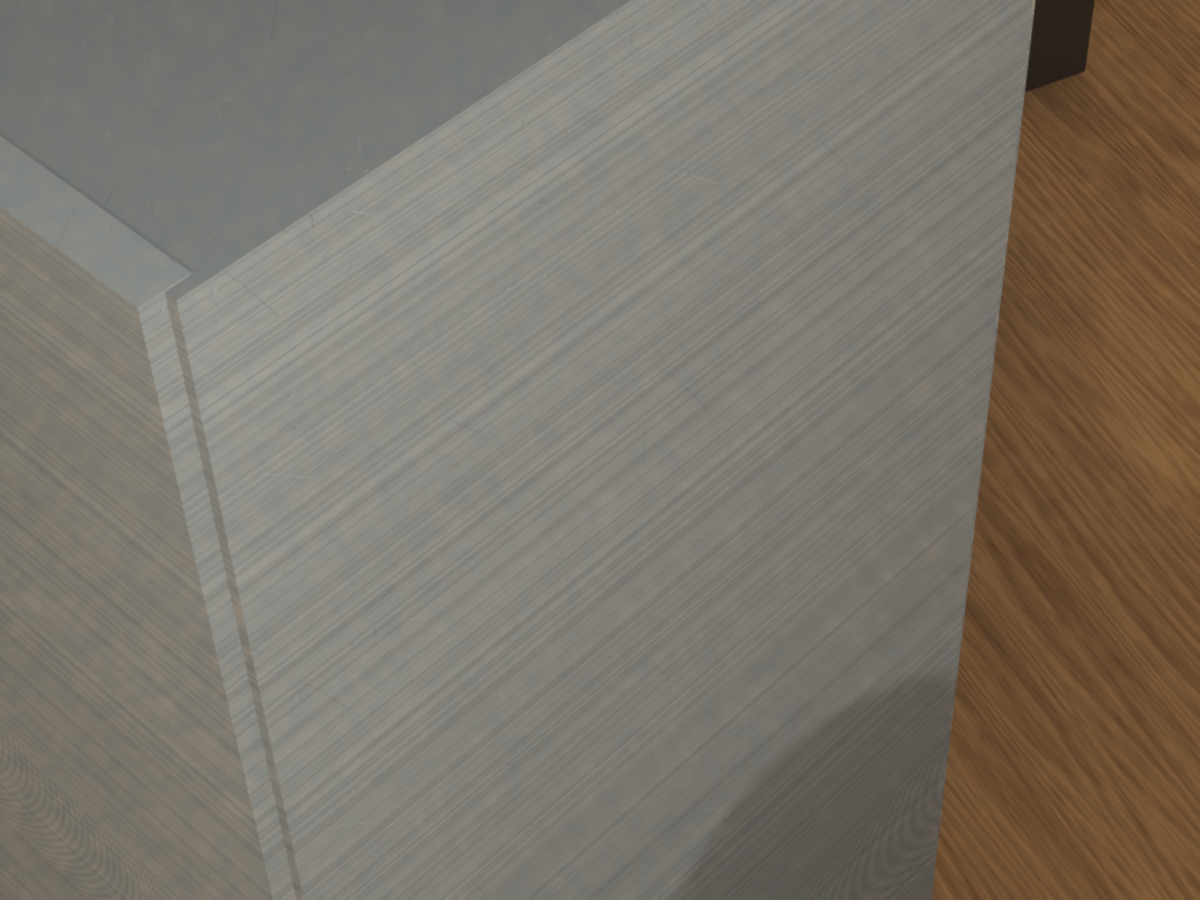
- Straight-line distance, the spot at pixel (857, 487) to the spot at pixel (901, 890)?
a) 27.0 cm
b) 17.8 cm
- a
- How far does the spot at pixel (781, 278) sit from the spot at pixel (1074, 50)?
a) 196.8 cm
b) 1314.7 cm
c) 698.0 cm
d) 370.6 cm
- a
- Distance of the spot at pixel (901, 890) from the lens?
a) 51.7 cm
b) 27.5 cm
c) 97.2 cm
- c
- The spot at pixel (781, 278) or the spot at pixel (1074, 50), farther from camera?
a) the spot at pixel (781, 278)
b) the spot at pixel (1074, 50)
- b
- farther from camera: the spot at pixel (1037, 868) than the spot at pixel (857, 487)?
a) Yes
b) No
- a
- Which one is deeper in the image, the spot at pixel (783, 316) or the spot at pixel (893, 876)?
a) the spot at pixel (783, 316)
b) the spot at pixel (893, 876)
- b
